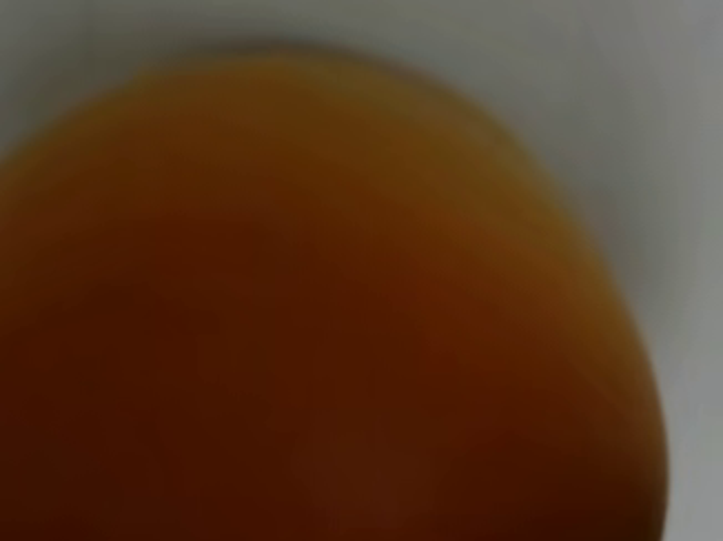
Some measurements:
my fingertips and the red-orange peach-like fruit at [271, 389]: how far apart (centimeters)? Around 3.3 centimeters to the red-orange peach-like fruit at [271, 389].
